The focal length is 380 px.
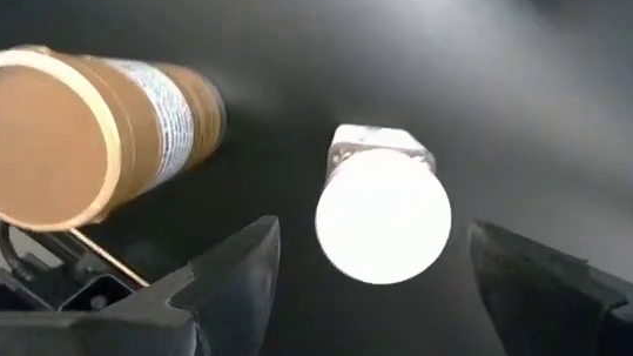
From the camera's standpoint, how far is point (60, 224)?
127 mm

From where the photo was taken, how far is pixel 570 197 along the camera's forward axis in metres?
0.219

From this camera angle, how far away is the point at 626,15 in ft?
0.648

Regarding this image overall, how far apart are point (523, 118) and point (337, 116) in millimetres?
107

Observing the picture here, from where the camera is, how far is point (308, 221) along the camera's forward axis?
0.772 ft

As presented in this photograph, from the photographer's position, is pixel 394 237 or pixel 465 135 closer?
pixel 394 237

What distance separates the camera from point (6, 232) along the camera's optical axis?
9.77 inches

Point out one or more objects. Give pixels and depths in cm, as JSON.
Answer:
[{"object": "white-lidded jar", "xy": [383, 213], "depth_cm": 10.5}, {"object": "brown-topped jar", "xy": [46, 131], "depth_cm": 12.0}]

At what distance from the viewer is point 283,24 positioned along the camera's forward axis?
21.2cm

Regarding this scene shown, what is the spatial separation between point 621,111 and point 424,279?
0.152 meters

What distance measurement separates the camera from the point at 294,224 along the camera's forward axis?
9.32 inches

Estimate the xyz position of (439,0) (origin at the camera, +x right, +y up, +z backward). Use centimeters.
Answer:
(6.7, 9.6, -20.1)

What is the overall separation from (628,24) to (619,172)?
0.275 ft

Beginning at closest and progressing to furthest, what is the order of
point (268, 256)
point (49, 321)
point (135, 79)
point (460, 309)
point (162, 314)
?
point (49, 321), point (162, 314), point (268, 256), point (135, 79), point (460, 309)

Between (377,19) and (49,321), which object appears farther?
(377,19)

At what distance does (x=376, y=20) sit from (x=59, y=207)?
6.68 inches

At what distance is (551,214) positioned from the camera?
22.2 cm

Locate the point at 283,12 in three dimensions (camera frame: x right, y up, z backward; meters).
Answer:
(-0.018, 0.091, -0.211)
